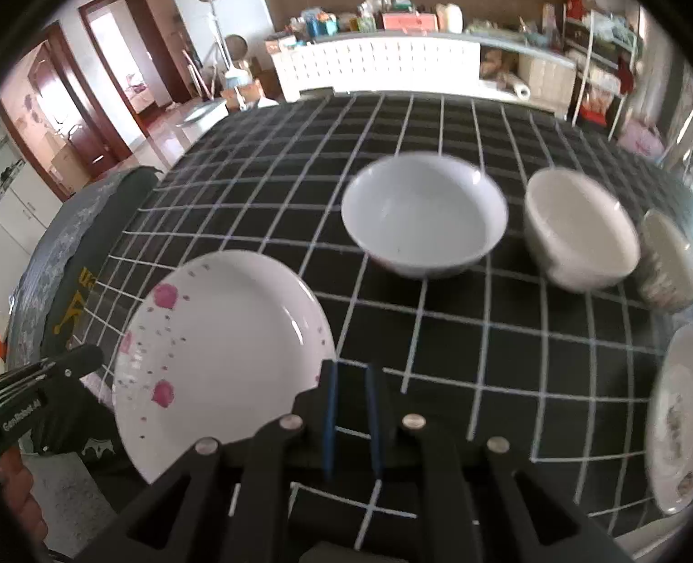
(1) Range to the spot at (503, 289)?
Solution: 18.6 centimeters
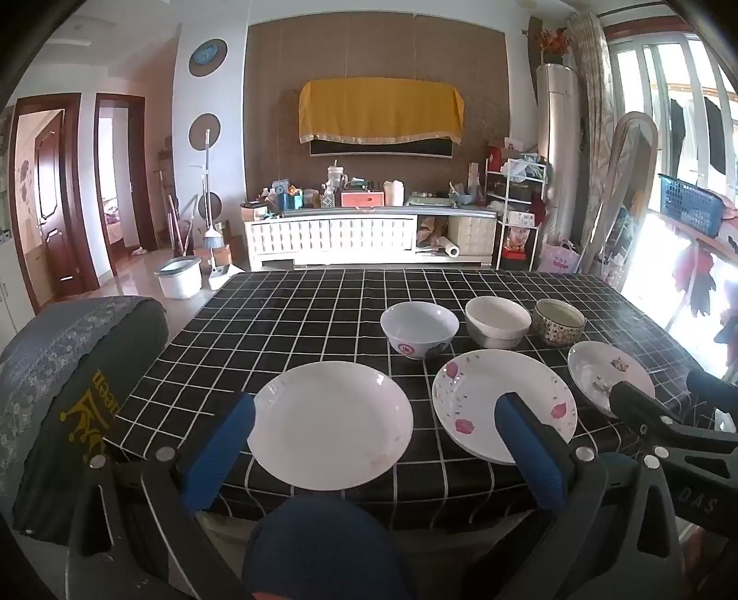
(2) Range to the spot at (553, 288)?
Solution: 62.7 centimeters
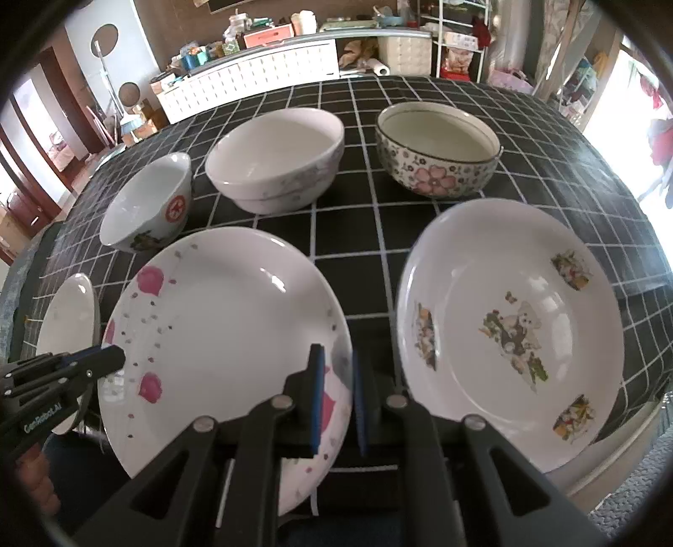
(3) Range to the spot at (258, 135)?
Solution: 19.4 centimeters
